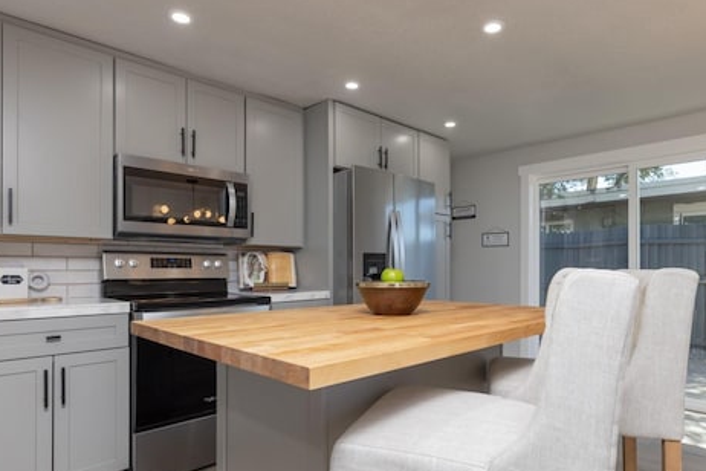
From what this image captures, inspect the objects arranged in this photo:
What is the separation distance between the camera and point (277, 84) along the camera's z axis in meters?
3.04

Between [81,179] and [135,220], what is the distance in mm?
314

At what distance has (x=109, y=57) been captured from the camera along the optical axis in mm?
2608

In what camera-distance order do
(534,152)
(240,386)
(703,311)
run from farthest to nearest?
(534,152) > (703,311) > (240,386)

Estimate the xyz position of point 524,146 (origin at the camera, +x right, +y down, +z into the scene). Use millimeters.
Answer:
(1671, -854, 4377)

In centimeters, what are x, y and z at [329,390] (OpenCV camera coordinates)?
(-5, 37, 107)

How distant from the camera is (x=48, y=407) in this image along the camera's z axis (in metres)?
2.06

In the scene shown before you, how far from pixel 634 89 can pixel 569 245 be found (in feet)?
5.33

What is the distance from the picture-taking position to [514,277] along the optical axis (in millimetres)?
4362

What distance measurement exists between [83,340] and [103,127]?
1.12m

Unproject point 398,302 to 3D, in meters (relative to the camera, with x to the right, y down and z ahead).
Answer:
(0.15, 0.22, 1.44)

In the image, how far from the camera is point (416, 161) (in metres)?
3.83

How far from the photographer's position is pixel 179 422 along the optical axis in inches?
93.2

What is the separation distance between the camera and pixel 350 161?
131 inches

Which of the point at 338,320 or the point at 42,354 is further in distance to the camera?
the point at 42,354

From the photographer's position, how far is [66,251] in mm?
2687

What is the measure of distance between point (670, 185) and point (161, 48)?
146 inches

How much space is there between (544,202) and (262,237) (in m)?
2.77

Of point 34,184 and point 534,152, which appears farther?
point 534,152

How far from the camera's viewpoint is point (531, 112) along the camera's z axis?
11.3ft

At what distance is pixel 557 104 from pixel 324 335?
9.67 feet

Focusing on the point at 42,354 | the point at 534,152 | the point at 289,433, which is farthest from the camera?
the point at 534,152

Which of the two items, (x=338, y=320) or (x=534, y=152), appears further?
(x=534, y=152)
